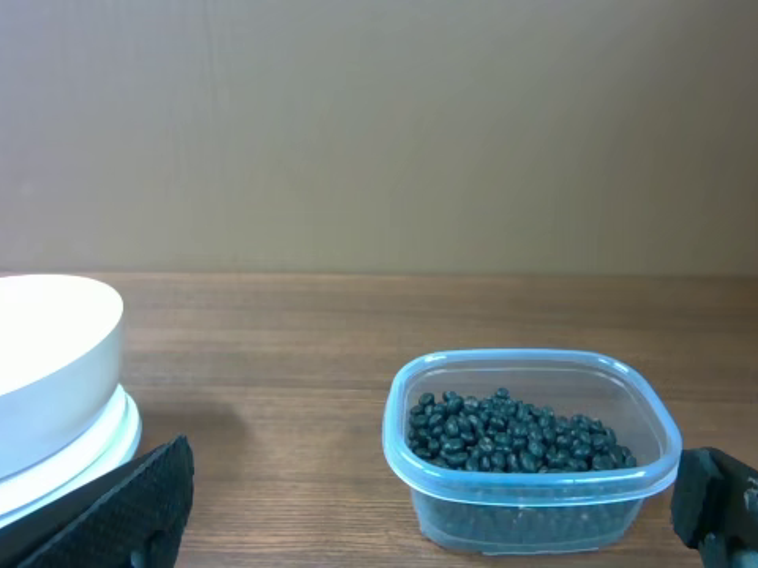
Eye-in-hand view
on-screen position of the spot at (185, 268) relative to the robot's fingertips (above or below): Above
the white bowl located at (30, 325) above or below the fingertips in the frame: Above
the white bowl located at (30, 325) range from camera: 14.3 inches
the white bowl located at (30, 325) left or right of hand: Left
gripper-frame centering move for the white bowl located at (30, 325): 11.7 inches left / 4.2 inches down
